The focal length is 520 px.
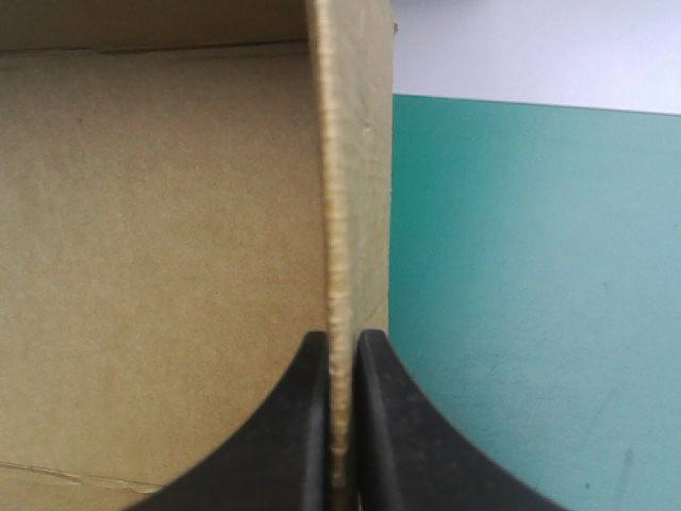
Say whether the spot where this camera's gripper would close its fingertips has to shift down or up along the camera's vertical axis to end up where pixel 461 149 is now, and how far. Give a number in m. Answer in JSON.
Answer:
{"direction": "up", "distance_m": 0.126}

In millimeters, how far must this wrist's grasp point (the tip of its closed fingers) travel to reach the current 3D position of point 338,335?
25

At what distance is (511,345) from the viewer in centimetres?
47.1

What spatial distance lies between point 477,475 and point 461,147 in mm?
570

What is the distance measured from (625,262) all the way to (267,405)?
1.574 ft

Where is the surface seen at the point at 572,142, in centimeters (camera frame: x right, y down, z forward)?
(25.0, -9.5, 56.7)

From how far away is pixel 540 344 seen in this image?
0.464 meters

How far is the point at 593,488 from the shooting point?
39.6 cm

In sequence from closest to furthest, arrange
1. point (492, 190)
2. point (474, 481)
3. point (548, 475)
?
point (474, 481) → point (548, 475) → point (492, 190)

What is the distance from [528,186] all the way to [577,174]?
4.9 centimetres

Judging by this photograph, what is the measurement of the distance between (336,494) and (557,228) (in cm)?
47.0

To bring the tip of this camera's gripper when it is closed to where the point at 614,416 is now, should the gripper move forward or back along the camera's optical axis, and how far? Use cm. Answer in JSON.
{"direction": "forward", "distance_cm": 29.6}

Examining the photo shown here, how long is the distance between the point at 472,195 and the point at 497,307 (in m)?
0.133

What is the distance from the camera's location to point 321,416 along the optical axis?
0.085 metres

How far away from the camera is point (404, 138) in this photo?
0.640 meters

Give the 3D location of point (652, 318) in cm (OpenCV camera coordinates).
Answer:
(26.5, 7.4, 44.9)

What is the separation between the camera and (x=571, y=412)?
1.404 ft

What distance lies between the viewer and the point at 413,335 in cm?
50.1

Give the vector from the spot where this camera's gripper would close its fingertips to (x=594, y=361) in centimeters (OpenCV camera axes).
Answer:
(21.2, 7.7, 32.2)

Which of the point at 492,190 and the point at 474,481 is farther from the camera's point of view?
the point at 492,190

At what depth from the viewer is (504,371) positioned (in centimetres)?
46.0

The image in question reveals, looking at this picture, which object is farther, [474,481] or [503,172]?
[503,172]

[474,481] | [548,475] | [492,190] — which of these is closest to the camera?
[474,481]

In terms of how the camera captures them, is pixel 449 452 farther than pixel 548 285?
No

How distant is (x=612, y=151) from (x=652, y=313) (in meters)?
0.181

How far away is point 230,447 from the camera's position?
7.4cm

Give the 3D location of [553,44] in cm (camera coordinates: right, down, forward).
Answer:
(25.8, -22.5, 63.9)
